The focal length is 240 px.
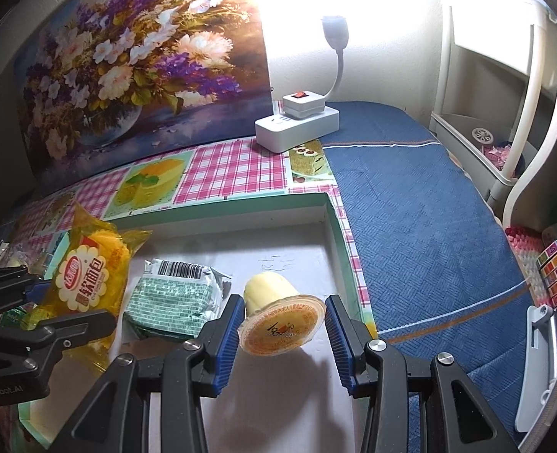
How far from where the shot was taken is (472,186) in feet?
0.68

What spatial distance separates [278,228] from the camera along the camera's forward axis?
0.19 meters

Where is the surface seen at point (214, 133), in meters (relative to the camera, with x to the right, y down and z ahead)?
(-0.091, -0.135, 0.313)

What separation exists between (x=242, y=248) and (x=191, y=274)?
53 mm

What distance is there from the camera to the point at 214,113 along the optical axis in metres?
0.30

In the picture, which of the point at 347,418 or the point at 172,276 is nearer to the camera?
the point at 347,418

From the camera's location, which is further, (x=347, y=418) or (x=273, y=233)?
(x=273, y=233)

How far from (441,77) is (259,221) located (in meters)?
0.42

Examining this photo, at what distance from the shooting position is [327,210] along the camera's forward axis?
0.582ft

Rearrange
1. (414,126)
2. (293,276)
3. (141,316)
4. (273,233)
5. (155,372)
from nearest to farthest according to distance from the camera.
(155,372), (141,316), (293,276), (273,233), (414,126)

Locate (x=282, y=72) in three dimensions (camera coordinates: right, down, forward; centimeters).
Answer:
(0.6, -27.6, 35.6)

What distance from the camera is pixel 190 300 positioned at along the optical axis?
0.13 meters

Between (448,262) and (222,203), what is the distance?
19.0 cm

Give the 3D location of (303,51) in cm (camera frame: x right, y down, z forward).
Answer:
(4.3, -30.7, 32.8)

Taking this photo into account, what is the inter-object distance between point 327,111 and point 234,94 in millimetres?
127

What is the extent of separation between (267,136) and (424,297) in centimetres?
23.7

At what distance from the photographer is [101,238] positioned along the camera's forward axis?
12.3cm

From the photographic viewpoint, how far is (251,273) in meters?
0.17

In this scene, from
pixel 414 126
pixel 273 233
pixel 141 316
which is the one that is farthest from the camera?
pixel 414 126

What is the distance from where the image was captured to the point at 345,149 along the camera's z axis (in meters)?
0.27

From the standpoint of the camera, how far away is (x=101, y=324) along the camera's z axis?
101mm

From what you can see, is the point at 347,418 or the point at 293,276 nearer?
the point at 347,418

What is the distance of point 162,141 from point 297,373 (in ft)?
1.15
